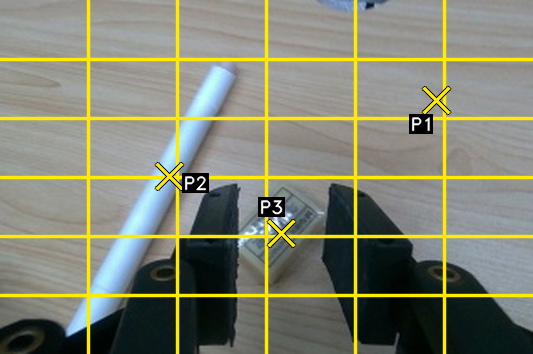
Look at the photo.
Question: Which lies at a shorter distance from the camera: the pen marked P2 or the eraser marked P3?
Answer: eraser

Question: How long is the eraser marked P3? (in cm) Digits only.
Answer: 3.3

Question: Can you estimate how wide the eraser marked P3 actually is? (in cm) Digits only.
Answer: 2.0

